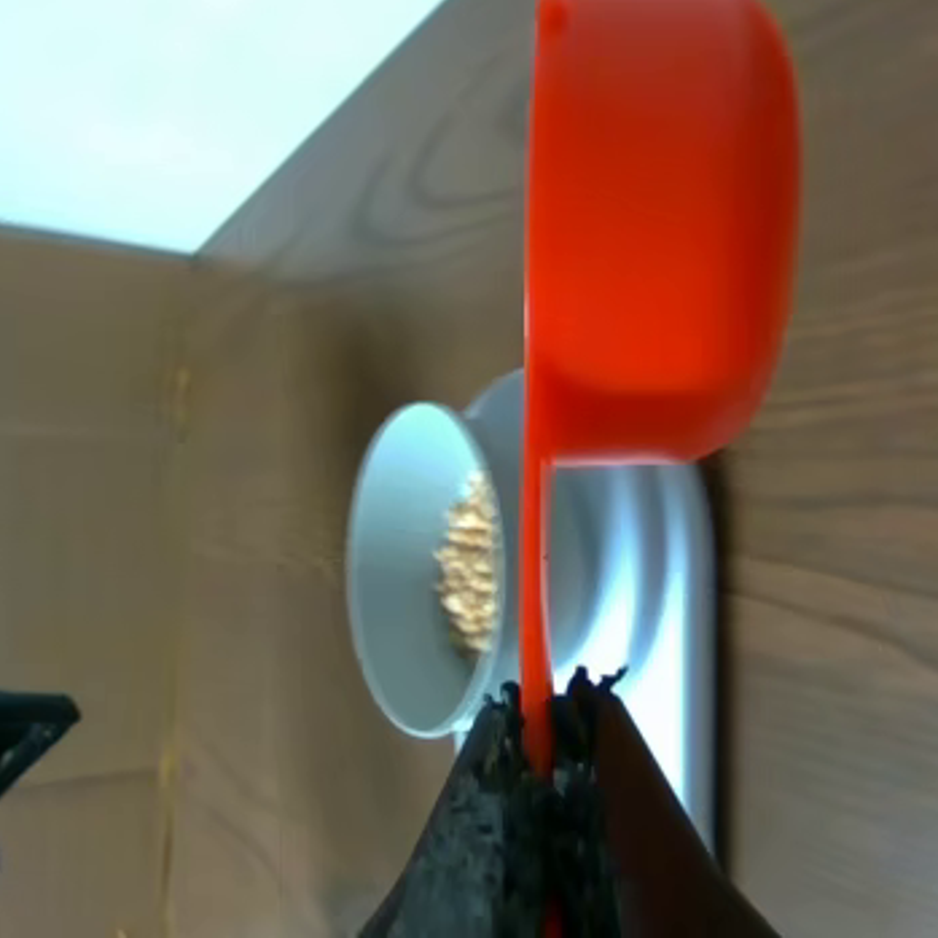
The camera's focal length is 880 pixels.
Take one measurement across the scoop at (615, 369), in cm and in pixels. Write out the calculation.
Real size ≈ 2.8 cm
Endpoints: (529, 368), (771, 373)
Size in the image = √((771 - 529)² + (373 - 368)²) = 242 px
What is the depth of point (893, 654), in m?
0.252
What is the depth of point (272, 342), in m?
0.768
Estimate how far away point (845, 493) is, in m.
0.268
